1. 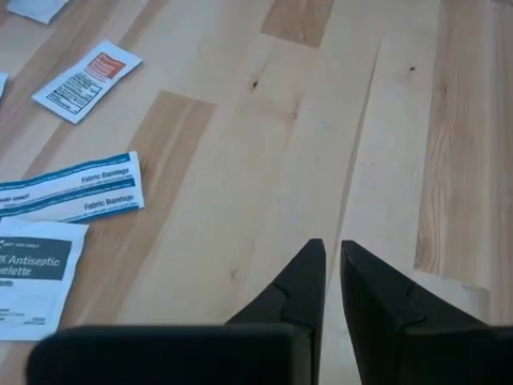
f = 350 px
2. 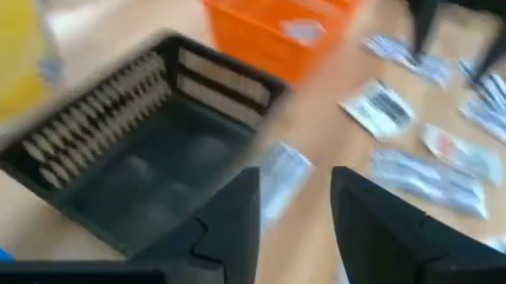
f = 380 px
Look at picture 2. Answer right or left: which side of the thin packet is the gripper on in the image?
left
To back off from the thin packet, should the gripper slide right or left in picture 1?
right
